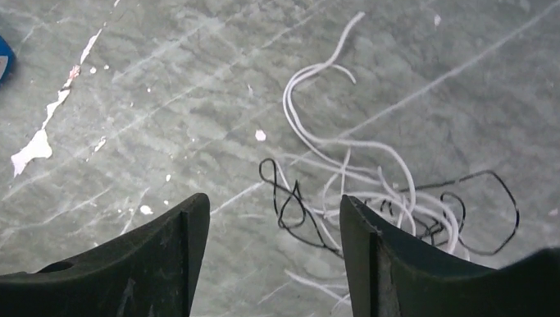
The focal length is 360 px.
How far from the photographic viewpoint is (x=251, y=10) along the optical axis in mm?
214

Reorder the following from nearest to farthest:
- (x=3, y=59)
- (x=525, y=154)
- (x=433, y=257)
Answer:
(x=433, y=257) < (x=3, y=59) < (x=525, y=154)

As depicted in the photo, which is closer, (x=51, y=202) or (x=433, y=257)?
(x=433, y=257)

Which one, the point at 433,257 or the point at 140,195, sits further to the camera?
the point at 140,195

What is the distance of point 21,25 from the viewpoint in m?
0.216

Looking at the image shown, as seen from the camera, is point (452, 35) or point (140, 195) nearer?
point (452, 35)

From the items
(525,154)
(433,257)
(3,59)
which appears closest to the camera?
(433,257)

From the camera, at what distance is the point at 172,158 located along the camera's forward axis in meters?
0.237

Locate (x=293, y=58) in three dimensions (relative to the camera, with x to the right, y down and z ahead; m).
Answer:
(0.009, -0.062, 0.221)

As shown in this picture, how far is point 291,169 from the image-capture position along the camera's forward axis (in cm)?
23.9

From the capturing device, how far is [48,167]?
0.784ft

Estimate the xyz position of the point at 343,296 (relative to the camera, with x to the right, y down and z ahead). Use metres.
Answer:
(0.048, 0.103, 0.264)

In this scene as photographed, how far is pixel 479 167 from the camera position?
0.784ft

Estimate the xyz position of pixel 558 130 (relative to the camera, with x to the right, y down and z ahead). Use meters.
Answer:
(0.187, -0.019, 0.232)

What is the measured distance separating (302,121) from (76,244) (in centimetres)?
18.1

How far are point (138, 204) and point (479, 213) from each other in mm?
238

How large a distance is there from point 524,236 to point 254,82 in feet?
0.727

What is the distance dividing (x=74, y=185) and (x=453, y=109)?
25.8cm

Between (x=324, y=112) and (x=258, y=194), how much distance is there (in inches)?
2.78

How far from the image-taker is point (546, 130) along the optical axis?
0.232m

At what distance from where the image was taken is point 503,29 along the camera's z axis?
216mm

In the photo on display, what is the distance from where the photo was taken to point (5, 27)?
0.711ft

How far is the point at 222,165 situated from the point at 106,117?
0.081 m
